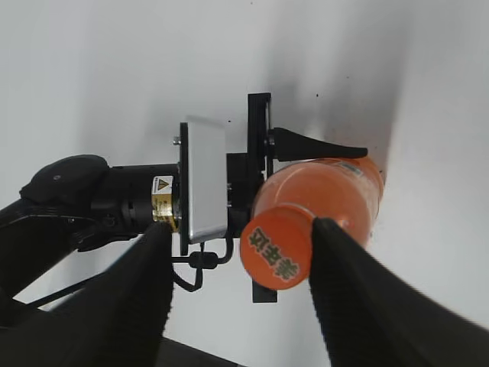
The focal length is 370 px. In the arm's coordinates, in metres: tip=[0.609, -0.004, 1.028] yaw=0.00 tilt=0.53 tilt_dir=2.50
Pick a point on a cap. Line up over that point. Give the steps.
Cap: at (277, 245)
Where the gripper would land: (267, 230)
Gap right in the image ≈ 0.004 m
Gap up in the image ≈ -0.005 m
Image right, in the arm's axes = (cos(yaw), sin(yaw)) = (cos(0.00), sin(0.00)) = (1.000, 0.000)
Image up, in the arm's axes = (-sin(yaw), cos(yaw)) = (0.000, 1.000)
Move = gap right × image right + gap up × image up = 0.004 × (1.000, 0.000) + (-0.005) × (0.000, 1.000) = (0.004, -0.005) m
Goal = tip + move = (0.609, -0.004) + (0.004, -0.005) = (0.613, -0.009) m
Distance to move = √(0.004² + (-0.005)²) = 0.006 m
Lined up before the move (within 0.02 m)? 0.006 < 0.02, so yes
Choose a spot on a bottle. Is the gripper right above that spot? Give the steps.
Bottle: at (337, 191)
Where the gripper would land: (267, 230)
Gap right in the image ≈ 0.018 m
Gap up in the image ≈ 0.009 m
Image right, in the arm's axes = (cos(yaw), sin(yaw)) = (cos(0.00), sin(0.00)) = (1.000, 0.000)
Image up, in the arm's axes = (-sin(yaw), cos(yaw)) = (0.000, 1.000)
Move = gap right × image right + gap up × image up = 0.018 × (1.000, 0.000) + 0.009 × (0.000, 1.000) = (0.018, 0.009) m
Goal = tip + move = (0.609, -0.004) + (0.018, 0.009) = (0.627, 0.005) m
Distance to move = √(0.018² + 0.009²) = 0.02012 m
Lined up (within 0.02 m)? 0.02012 ≥ 0.02, so no
